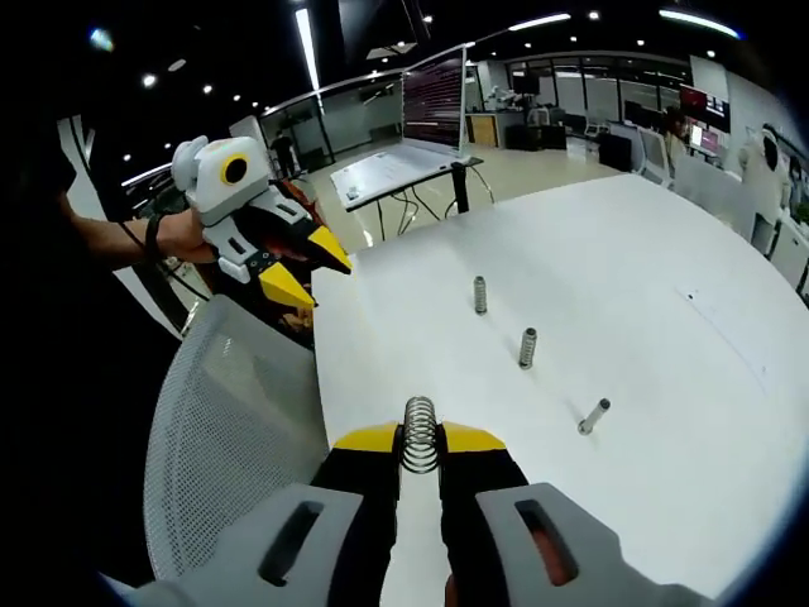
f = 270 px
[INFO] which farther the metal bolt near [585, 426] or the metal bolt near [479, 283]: the metal bolt near [479, 283]
